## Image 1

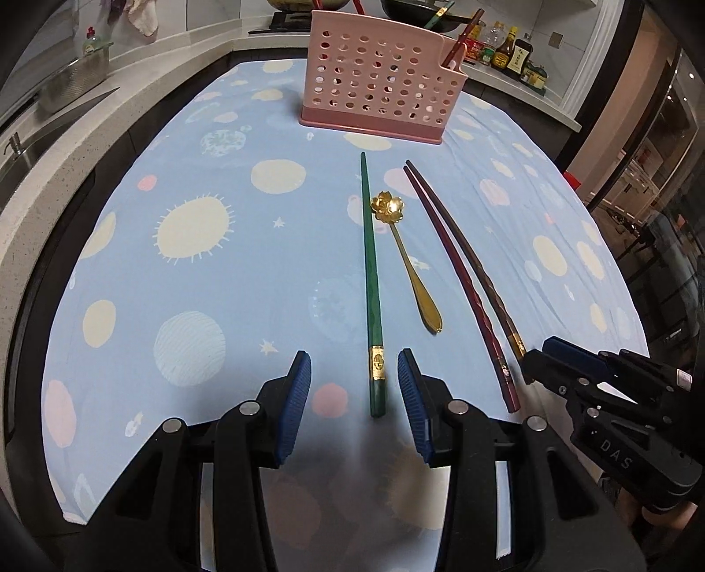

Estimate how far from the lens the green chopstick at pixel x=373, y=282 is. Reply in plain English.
From the lens, the green chopstick at pixel x=373, y=282 is about 17.5 centimetres away.

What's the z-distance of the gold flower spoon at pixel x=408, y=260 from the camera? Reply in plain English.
The gold flower spoon at pixel x=408, y=260 has a depth from the camera of 19.2 centimetres.

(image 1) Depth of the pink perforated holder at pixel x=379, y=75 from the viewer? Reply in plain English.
The pink perforated holder at pixel x=379, y=75 appears at a camera distance of 22.5 centimetres.

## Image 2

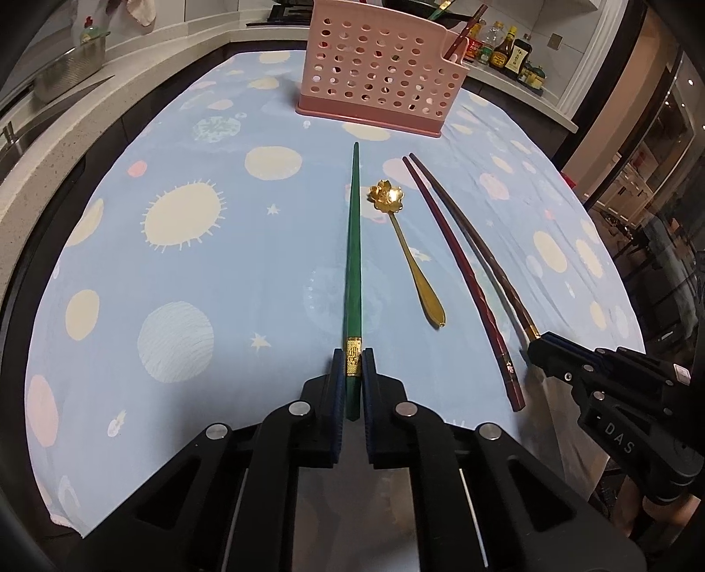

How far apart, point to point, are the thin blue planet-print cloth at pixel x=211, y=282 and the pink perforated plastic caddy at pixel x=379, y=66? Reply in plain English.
The thin blue planet-print cloth at pixel x=211, y=282 and the pink perforated plastic caddy at pixel x=379, y=66 sit about 26.2 centimetres from each other.

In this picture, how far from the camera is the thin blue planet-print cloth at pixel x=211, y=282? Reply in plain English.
The depth of the thin blue planet-print cloth at pixel x=211, y=282 is 14.2 centimetres.

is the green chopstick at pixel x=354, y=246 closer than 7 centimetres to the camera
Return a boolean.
false

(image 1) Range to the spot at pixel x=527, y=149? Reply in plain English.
The camera sees the spot at pixel x=527, y=149 at a depth of 39.5 centimetres.

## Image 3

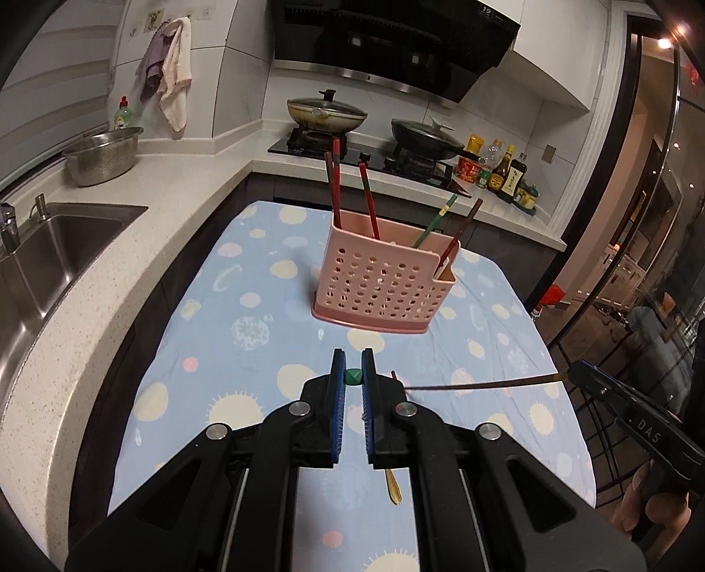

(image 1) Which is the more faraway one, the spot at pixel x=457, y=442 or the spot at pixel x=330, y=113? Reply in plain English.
Ranking the spot at pixel x=457, y=442 and the spot at pixel x=330, y=113 by depth, the farther comes out as the spot at pixel x=330, y=113.

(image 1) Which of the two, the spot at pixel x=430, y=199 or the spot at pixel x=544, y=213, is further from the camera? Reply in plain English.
Measured from the camera, the farther of the spot at pixel x=430, y=199 and the spot at pixel x=544, y=213 is the spot at pixel x=544, y=213.

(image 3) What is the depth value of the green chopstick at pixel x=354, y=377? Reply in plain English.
The green chopstick at pixel x=354, y=377 appears at a camera distance of 12.1 centimetres.

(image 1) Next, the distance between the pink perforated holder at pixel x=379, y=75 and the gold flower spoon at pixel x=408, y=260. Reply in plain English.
Straight-line distance, the pink perforated holder at pixel x=379, y=75 to the gold flower spoon at pixel x=408, y=260: 20.9 centimetres.

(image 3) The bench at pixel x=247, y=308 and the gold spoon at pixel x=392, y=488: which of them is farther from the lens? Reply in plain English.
Of the two, the bench at pixel x=247, y=308 and the gold spoon at pixel x=392, y=488, the farther is the bench.

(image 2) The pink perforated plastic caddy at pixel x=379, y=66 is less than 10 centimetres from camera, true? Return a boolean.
false

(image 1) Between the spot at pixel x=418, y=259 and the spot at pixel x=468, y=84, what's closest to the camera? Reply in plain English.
Comparing the spot at pixel x=418, y=259 and the spot at pixel x=468, y=84, the smaller distance from the camera belongs to the spot at pixel x=418, y=259.

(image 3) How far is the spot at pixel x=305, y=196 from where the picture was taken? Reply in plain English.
Measured from the camera, the spot at pixel x=305, y=196 is 81.5 centimetres away.

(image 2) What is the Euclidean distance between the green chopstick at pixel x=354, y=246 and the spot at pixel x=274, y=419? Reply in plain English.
distance from the green chopstick at pixel x=354, y=246 to the spot at pixel x=274, y=419 is roughly 12.2 centimetres

